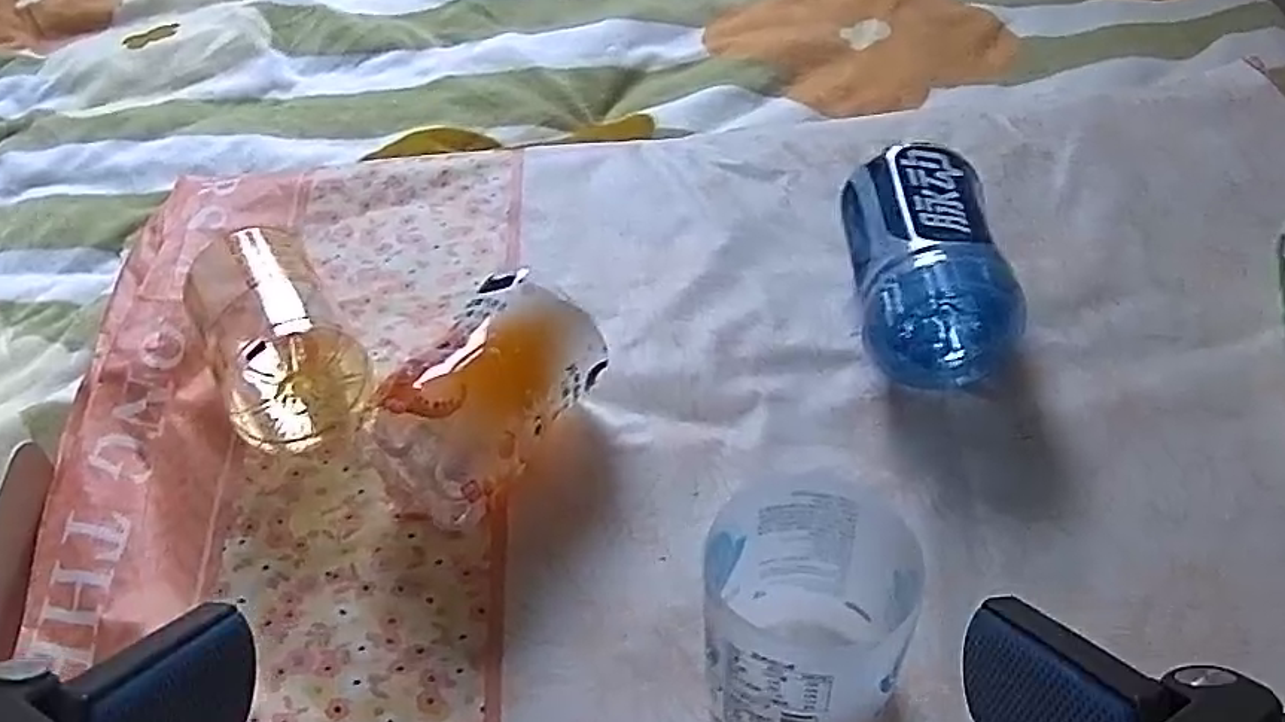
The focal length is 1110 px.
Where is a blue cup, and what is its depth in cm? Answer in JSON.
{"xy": [934, 268], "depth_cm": 40.0}
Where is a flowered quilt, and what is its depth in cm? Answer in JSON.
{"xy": [331, 42], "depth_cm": 102.1}
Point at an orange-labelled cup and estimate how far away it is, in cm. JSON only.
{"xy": [495, 402], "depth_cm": 37.5}
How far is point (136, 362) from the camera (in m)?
0.46
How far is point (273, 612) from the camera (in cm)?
38.0
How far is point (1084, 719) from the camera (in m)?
0.11
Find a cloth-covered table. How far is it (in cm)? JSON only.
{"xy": [1153, 518], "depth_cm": 37.9}
